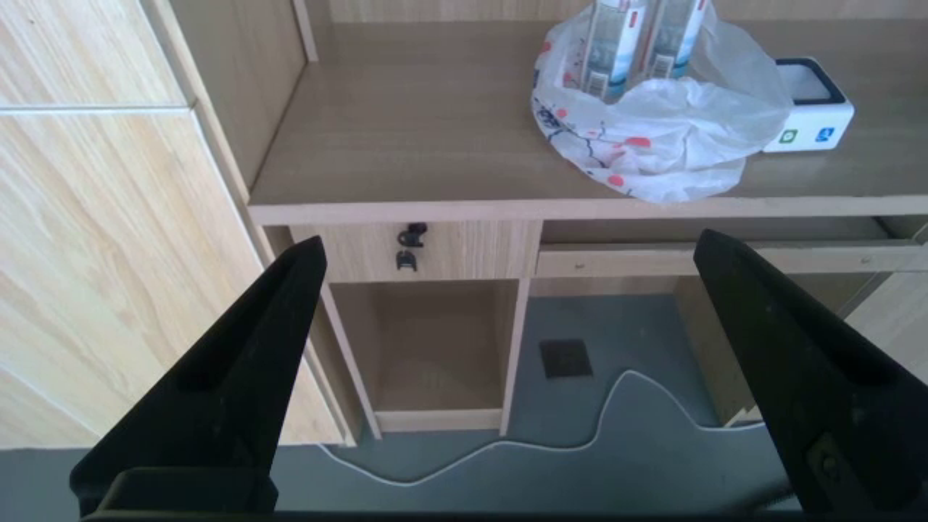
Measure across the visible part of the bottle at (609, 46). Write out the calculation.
True size ≈ 5.4 cm
Edges: (586, 41), (634, 53)
Size in pixels = sqrt((634 - 586)^2 + (53 - 41)^2) = 49 px
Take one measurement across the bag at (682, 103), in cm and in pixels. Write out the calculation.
True size ≈ 27.1 cm
Edges: (532, 105), (792, 102)
Size in pixels = sqrt((792 - 532)^2 + (105 - 102)^2) = 260 px
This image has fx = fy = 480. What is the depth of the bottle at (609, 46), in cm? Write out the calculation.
Depth = focal length * true size / size in pixels = 480 * 5.4 / 49 = 52.9 cm
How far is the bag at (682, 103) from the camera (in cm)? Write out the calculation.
Depth = focal length * true size / size in pixels = 480 * 27.1 / 260 = 50.0 cm
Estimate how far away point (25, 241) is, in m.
0.522
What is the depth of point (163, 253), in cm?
54.3
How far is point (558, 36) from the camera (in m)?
0.550
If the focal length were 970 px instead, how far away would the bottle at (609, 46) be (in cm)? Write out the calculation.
Depth = focal length * true size / size in pixels = 970 * 5.4 / 49 = 106.9 cm
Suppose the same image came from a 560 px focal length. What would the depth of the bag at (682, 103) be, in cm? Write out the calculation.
Depth = focal length * true size / size in pixels = 560 * 27.1 / 260 = 58.4 cm
